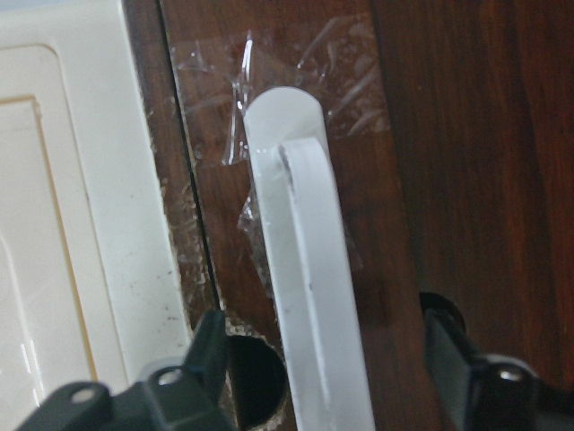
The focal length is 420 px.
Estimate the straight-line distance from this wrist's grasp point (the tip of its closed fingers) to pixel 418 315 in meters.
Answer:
0.039

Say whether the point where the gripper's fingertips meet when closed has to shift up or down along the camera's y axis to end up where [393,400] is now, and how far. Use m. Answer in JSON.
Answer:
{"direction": "down", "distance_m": 0.035}

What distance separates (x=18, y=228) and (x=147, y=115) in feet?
0.212

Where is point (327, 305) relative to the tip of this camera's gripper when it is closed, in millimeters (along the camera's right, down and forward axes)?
(-1, -11, -33)

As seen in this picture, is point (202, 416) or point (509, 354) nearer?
point (202, 416)

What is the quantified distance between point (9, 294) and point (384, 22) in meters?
0.179

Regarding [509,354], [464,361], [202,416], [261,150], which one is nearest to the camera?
[202,416]

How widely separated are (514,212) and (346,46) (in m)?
0.098

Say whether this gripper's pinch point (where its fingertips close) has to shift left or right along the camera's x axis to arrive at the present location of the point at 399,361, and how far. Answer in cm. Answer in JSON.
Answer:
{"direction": "right", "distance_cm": 3.0}

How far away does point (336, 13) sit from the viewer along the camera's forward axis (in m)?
0.160

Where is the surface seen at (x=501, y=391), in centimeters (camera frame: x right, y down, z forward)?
(4.6, 3.9, 9.3)

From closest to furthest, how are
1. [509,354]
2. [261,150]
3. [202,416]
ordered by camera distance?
[202,416]
[261,150]
[509,354]

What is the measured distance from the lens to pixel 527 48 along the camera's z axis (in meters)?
0.175

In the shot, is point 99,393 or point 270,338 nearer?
point 99,393

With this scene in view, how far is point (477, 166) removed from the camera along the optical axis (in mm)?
174

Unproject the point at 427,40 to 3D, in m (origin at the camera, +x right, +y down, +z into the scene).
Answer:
(0.054, -0.070, 0.170)

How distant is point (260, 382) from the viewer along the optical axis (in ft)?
0.532

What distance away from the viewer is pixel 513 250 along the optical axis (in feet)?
0.583

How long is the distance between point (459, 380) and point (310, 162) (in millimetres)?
74

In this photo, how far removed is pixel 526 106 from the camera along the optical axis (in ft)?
0.578

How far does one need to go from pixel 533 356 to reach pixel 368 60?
143mm

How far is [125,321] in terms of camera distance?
0.533 ft

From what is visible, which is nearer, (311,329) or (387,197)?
(311,329)

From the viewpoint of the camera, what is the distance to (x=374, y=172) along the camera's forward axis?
163mm

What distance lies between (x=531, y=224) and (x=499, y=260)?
0.069 feet

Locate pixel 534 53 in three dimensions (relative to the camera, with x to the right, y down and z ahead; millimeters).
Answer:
(101, -67, 176)

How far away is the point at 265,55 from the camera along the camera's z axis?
156mm
